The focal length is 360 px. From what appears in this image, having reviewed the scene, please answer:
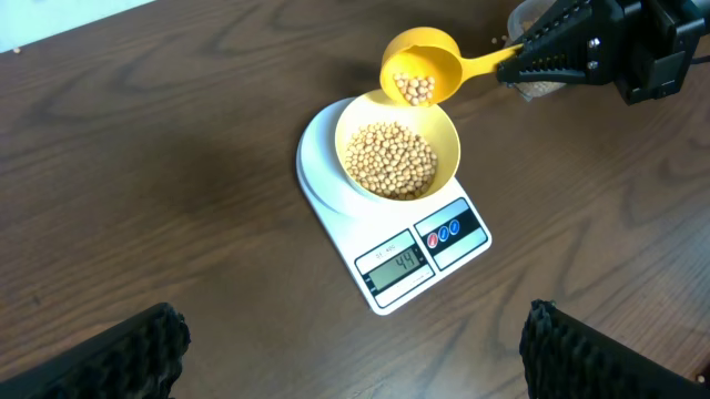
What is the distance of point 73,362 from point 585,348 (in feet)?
0.33

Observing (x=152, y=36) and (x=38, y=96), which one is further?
(x=152, y=36)

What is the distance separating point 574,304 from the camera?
393mm

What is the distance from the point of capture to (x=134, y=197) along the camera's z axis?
1.228 feet

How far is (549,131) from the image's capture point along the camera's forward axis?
0.47 m

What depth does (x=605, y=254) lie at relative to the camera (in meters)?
0.42

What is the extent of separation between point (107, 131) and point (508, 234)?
0.46 meters

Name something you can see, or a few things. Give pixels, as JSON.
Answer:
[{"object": "clear container", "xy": [535, 89]}]

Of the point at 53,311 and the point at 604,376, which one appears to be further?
the point at 53,311

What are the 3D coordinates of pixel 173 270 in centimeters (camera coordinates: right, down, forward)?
(-18.3, 7.1, 35.5)

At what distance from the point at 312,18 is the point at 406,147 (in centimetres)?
24.6

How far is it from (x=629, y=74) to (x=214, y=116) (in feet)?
1.28

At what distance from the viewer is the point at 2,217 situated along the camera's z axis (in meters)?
0.35

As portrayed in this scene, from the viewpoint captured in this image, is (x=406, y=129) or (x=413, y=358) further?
(x=406, y=129)

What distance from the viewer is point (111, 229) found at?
1.183ft

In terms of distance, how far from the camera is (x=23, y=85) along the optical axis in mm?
401

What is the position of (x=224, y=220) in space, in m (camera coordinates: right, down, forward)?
(-0.140, 0.021, 0.378)

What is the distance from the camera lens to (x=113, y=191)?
37.4cm
